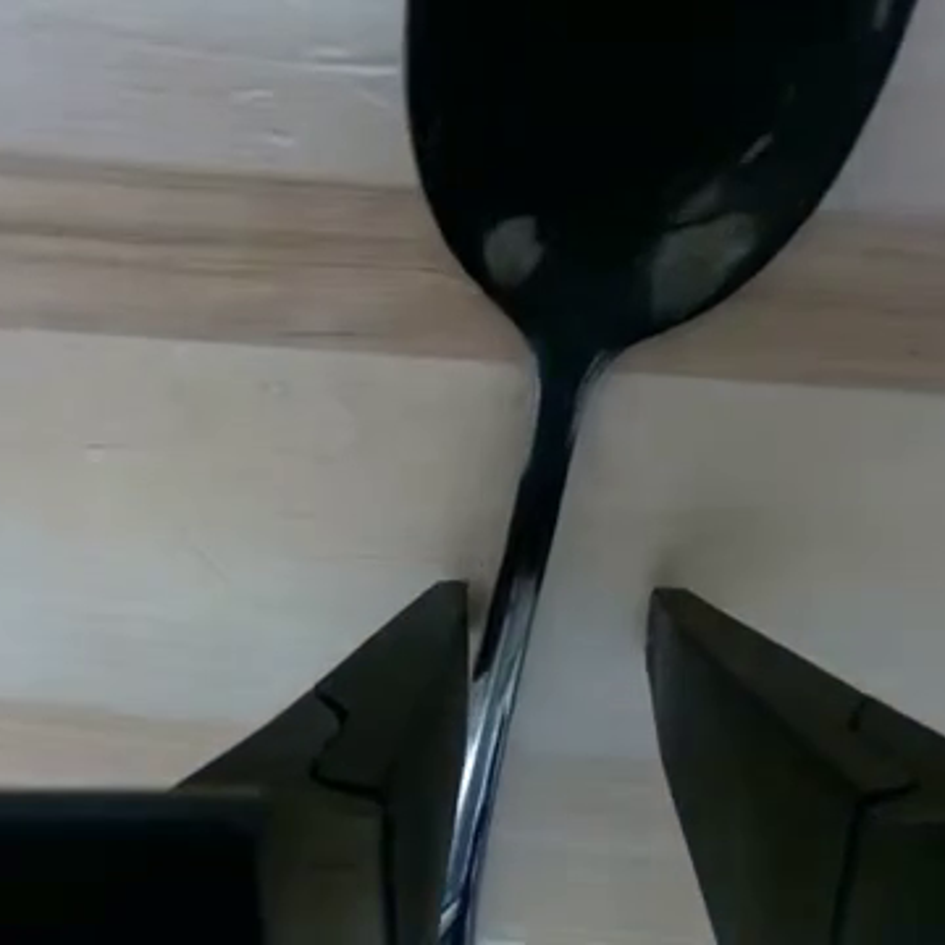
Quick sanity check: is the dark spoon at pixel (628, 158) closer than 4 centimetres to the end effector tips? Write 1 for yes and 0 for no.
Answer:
0
